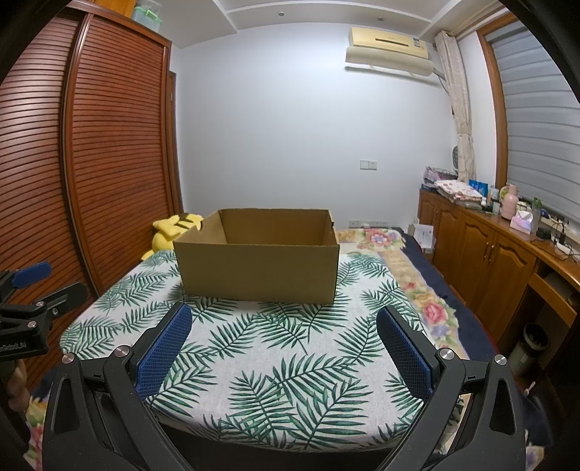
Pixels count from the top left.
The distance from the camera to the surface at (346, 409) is 20.3 centimetres.
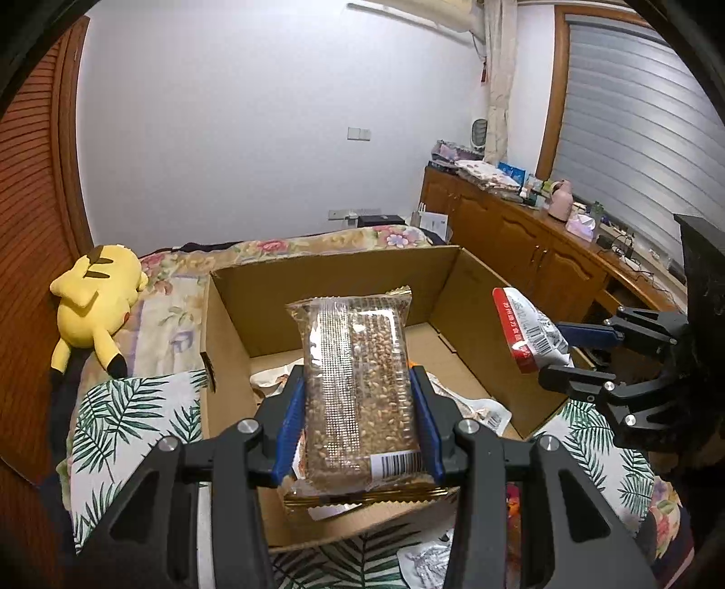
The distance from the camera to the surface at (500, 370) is 29.5 centimetres.
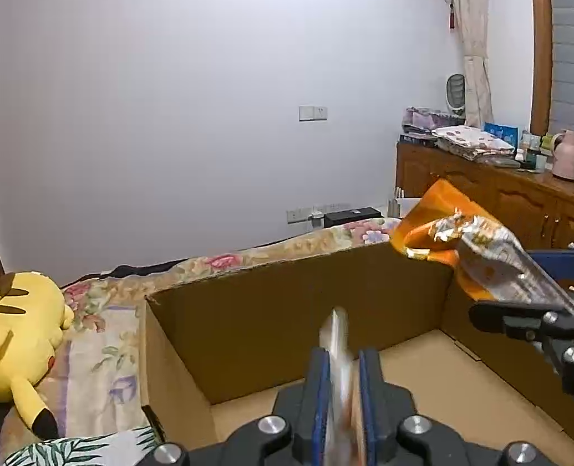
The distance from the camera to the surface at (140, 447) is 23.4 centimetres.
